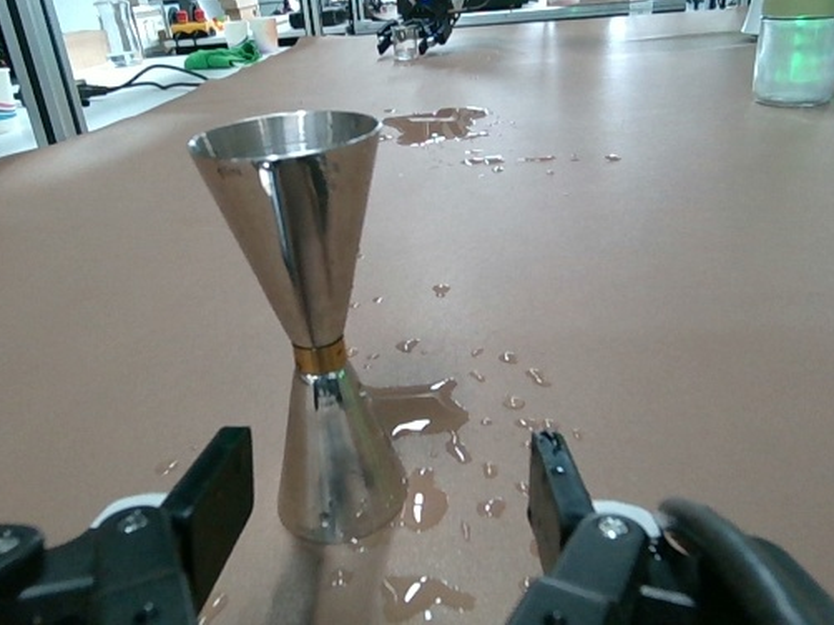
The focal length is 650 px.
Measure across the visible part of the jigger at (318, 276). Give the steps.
Real size: about 12.5 cm
Edge pixels: (278, 115), (380, 525)
Size in pixels = sqrt((380 - 278)^2 + (525 - 115)^2) = 422 px
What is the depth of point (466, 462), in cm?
21.3
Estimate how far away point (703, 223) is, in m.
0.39
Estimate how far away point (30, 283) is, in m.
0.38
